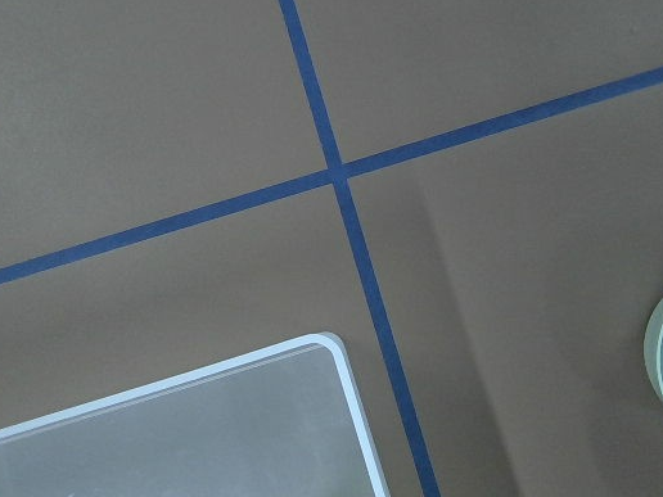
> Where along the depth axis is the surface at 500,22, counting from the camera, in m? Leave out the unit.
0.386
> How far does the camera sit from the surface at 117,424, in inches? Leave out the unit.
15.7
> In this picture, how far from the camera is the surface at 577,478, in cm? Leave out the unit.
37.4
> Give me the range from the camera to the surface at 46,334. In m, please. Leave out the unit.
0.405
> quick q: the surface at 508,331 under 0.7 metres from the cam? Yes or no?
Yes
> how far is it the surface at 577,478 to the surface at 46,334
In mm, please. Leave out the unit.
357
